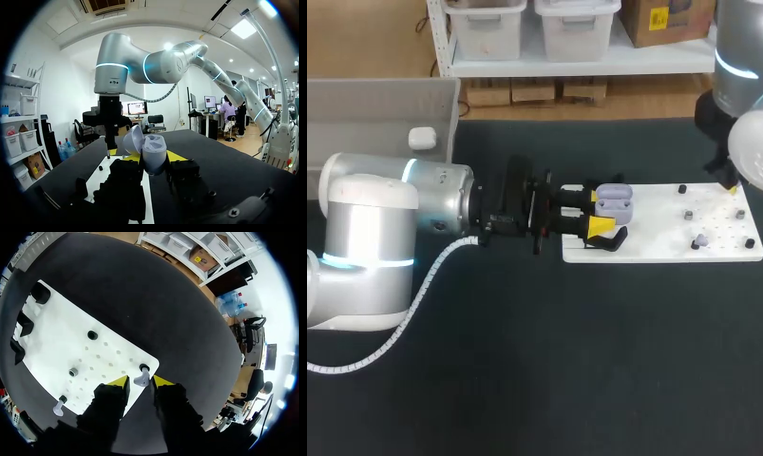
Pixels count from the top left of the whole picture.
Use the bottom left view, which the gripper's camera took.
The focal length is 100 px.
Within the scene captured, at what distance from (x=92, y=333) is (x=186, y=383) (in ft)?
0.557

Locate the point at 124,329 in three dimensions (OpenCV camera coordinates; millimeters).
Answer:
(-26, -16, 133)

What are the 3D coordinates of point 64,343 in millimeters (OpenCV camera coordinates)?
(-111, 3, 107)

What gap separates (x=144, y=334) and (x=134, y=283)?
0.276 feet

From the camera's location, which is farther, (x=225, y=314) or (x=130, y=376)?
(x=225, y=314)

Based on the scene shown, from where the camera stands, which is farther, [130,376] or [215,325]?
[215,325]

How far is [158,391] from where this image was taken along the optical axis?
0.264 feet

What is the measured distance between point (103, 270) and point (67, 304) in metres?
0.083

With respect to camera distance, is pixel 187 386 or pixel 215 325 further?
pixel 215 325

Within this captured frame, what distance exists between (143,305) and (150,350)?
0.066 m

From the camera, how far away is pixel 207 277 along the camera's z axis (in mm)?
988

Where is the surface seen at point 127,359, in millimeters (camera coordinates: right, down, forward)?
(-22, 25, 127)

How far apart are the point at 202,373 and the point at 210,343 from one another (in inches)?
2.53

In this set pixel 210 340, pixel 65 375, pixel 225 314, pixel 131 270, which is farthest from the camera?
pixel 225 314

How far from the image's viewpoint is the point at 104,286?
127 mm

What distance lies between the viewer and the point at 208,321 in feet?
0.565

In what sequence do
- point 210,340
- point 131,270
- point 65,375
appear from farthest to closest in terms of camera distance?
point 210,340, point 131,270, point 65,375

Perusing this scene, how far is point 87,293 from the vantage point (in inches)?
4.74

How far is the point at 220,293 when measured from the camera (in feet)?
3.575

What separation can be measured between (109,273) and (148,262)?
0.258 feet

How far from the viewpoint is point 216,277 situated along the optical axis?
0.813m

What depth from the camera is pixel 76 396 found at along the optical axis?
0.107 metres

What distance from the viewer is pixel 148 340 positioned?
5.51 inches
